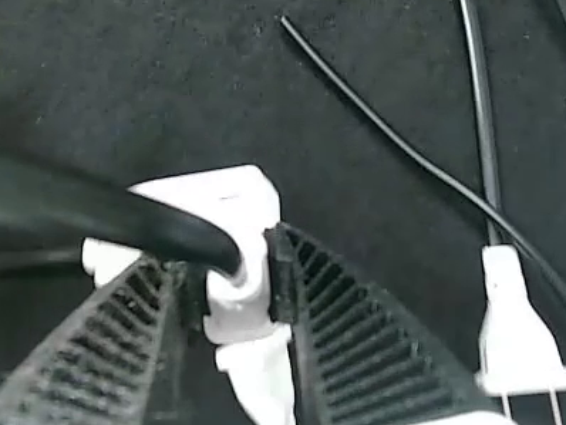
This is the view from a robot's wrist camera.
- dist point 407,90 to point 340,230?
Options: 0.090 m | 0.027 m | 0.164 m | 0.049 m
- 0.049 m
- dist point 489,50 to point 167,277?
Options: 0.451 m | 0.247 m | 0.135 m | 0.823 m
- 0.135 m
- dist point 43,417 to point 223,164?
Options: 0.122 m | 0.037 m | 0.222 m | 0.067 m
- 0.122 m
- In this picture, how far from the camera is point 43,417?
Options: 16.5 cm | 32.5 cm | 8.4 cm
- 8.4 cm
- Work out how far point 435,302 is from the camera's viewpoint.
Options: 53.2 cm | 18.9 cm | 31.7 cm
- 18.9 cm
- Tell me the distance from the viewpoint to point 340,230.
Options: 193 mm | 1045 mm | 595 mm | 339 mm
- 193 mm
